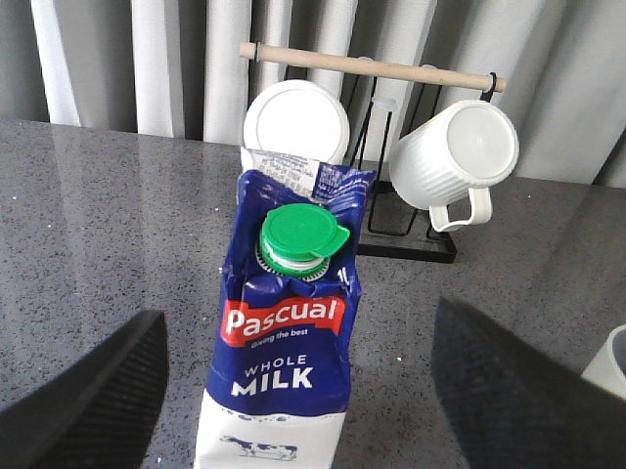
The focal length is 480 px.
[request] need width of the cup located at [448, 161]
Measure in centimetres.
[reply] approx. 11.3 centimetres
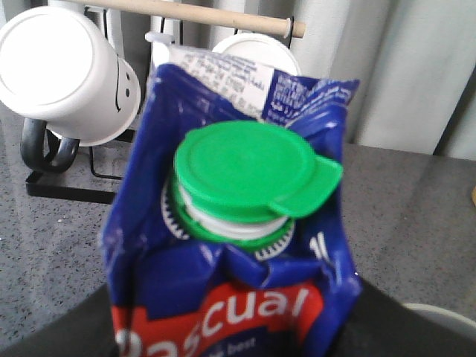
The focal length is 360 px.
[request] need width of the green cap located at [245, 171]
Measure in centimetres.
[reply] approx. 3.2 centimetres
